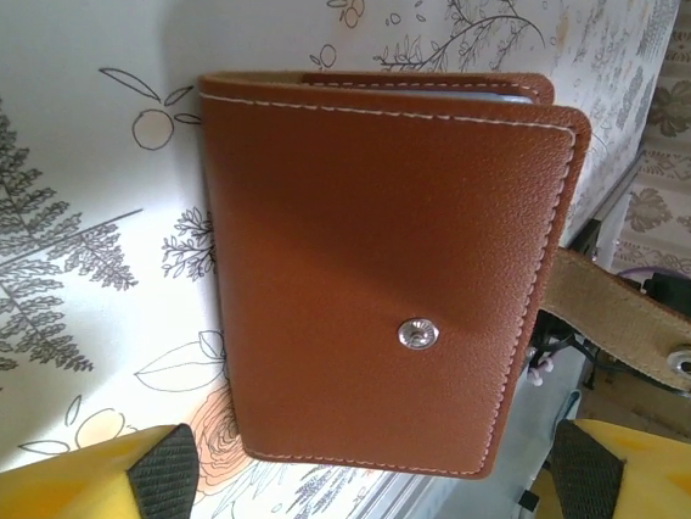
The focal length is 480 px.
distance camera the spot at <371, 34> The depth is 0.135 m.
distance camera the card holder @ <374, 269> The depth is 0.102 m.
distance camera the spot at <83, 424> The depth is 0.103 m.
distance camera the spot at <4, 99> The depth is 0.075 m.
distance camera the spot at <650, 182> The depth is 0.625 m.
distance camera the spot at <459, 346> The depth is 0.108 m.
